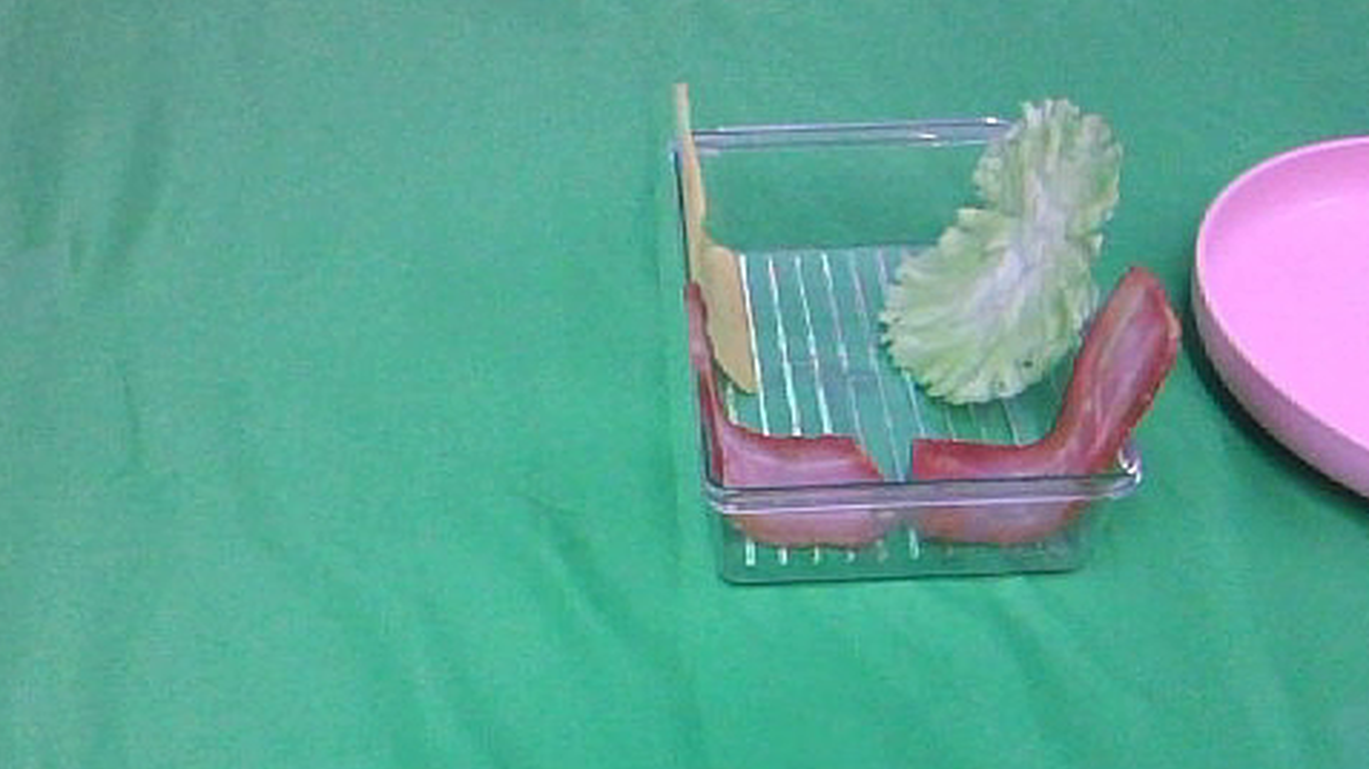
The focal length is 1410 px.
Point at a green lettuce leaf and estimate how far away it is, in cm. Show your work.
Pixel: (980, 311)
Edge pixels: (927, 385), (1112, 137)
Span in the image = sqrt((1112 - 927)^2 + (385 - 137)^2) = 309 px
Real span: about 10.3 cm
Distance = focal length * real span / span in the image = 1410 * 10.3 / 309 = 47.0 cm
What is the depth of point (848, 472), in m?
0.487
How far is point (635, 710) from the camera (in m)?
0.429
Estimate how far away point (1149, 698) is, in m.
0.435
